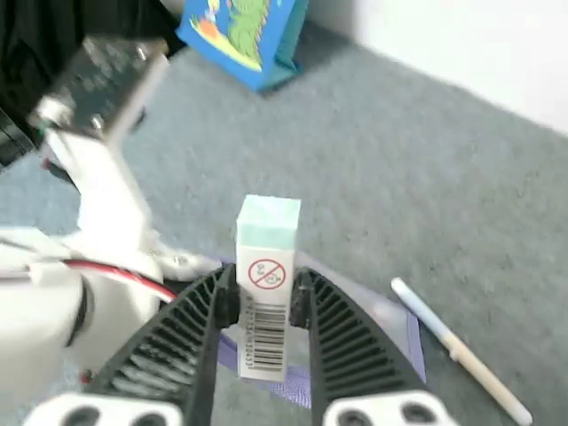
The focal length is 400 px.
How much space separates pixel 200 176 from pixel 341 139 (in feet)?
0.597

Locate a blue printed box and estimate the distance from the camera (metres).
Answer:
(248, 35), 0.547 metres

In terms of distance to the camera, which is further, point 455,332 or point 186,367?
point 455,332

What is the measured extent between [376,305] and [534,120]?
286 millimetres

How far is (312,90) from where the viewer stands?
0.562 metres

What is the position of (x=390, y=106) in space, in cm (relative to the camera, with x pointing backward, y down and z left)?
(-51.9, -13.8, -12.8)

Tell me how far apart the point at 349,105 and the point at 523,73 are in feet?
0.657

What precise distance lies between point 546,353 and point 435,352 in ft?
0.283

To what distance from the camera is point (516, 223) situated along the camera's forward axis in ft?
1.299

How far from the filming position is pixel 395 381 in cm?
8.4

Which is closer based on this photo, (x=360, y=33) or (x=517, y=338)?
(x=517, y=338)

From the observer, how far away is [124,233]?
0.194 meters

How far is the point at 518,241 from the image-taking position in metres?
0.384

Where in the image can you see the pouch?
(395,319)

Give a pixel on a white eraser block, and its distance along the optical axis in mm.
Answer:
[265, 306], 130 mm

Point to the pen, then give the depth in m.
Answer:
(457, 350), 0.328 m

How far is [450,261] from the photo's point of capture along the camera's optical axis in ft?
1.257

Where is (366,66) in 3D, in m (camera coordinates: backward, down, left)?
(-0.576, -0.212, -0.106)

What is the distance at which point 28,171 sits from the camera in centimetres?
56.1

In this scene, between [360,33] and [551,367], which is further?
[360,33]

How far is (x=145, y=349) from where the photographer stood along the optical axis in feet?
0.299
